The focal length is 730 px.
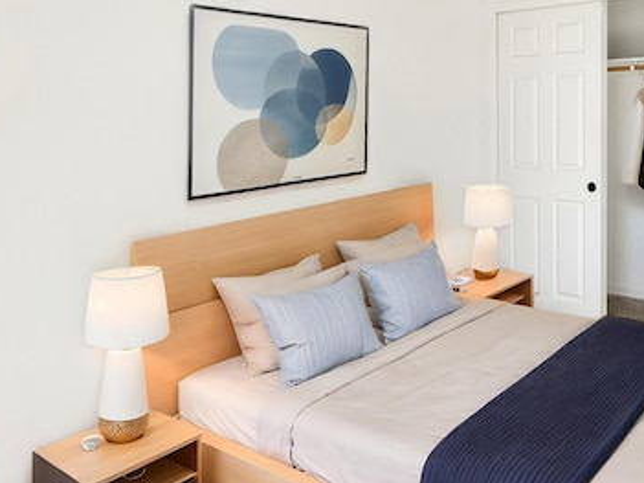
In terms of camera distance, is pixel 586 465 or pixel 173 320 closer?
pixel 586 465

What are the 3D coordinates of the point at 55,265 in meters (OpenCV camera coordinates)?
(-0.83, 0.07, 2.45)

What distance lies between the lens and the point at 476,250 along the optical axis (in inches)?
160

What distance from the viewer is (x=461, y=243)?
14.4ft

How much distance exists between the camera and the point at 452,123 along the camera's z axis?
168 inches

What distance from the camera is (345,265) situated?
317 centimetres

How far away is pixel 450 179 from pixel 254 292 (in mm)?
1885

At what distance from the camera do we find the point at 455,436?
2090mm

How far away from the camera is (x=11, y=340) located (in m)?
2.36

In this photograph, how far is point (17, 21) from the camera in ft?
7.53

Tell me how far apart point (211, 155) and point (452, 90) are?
1.87 metres

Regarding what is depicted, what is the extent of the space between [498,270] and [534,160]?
0.80 metres

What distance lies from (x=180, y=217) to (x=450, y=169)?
6.43 ft

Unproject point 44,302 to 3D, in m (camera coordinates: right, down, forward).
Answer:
(-0.86, 0.19, 2.43)

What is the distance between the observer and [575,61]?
4153 mm

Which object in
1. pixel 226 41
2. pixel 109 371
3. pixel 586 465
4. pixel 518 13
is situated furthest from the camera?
pixel 518 13

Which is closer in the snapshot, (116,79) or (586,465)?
(586,465)

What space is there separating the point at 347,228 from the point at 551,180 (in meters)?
1.58

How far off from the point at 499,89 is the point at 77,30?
279 centimetres

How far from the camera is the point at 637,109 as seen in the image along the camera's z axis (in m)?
4.56

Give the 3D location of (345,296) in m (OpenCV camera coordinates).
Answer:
(0.10, 0.21, 2.83)

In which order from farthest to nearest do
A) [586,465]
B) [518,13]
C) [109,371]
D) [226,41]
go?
[518,13] > [226,41] > [109,371] > [586,465]

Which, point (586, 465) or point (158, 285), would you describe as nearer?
point (586, 465)
